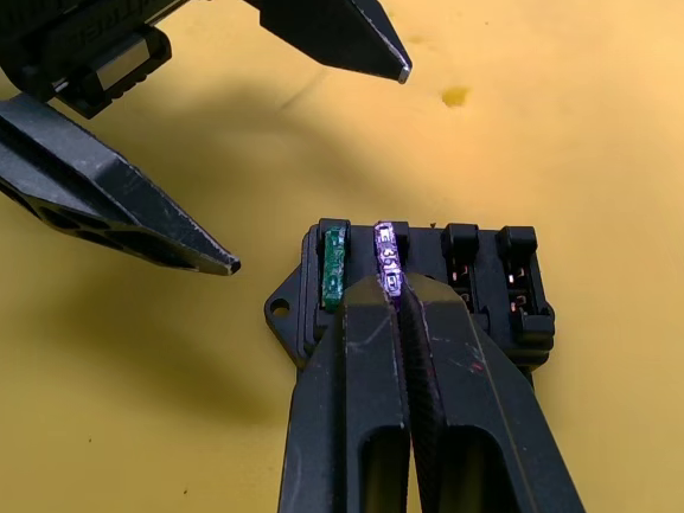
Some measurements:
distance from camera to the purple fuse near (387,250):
111 millimeters
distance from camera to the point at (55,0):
111 millimeters
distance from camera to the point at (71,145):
92 millimeters
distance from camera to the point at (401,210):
157 millimeters
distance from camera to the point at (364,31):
125 millimeters
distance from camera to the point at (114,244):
103 millimeters
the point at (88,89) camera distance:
132 millimeters
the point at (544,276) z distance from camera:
147 millimeters
